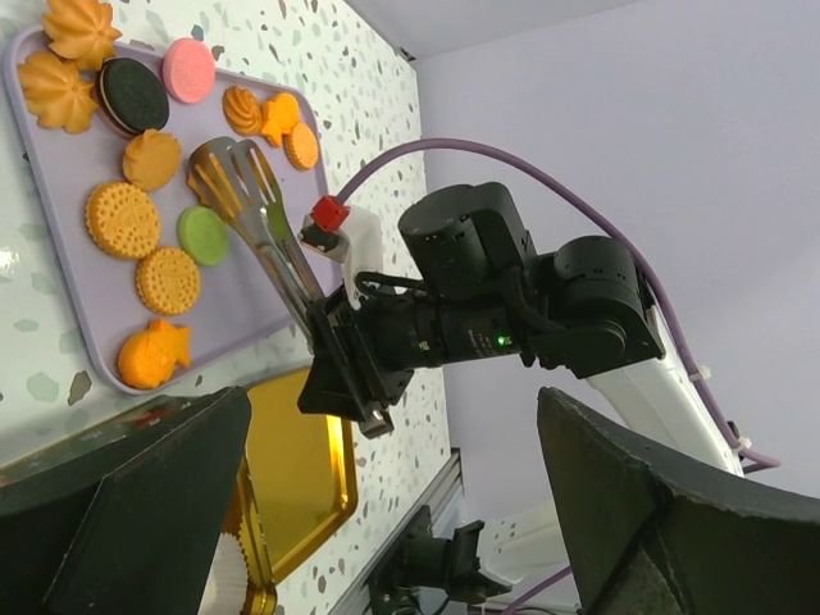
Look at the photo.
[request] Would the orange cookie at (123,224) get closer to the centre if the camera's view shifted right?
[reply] no
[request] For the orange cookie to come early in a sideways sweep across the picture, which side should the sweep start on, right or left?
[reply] left
